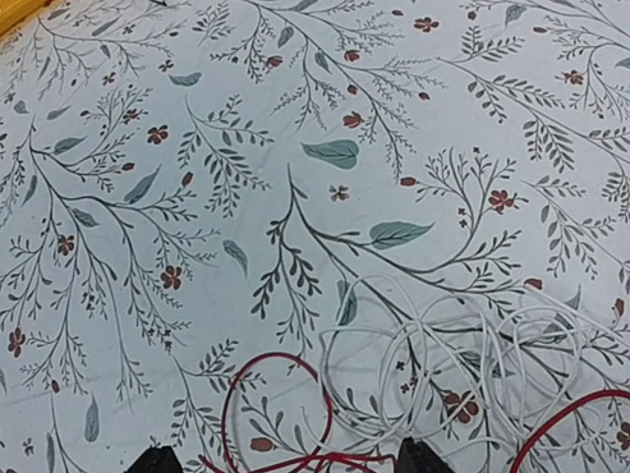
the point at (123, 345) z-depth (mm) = 218
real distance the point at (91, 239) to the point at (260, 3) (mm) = 223
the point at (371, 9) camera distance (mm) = 289
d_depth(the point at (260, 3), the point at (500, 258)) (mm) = 109
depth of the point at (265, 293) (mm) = 218
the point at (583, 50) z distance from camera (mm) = 247
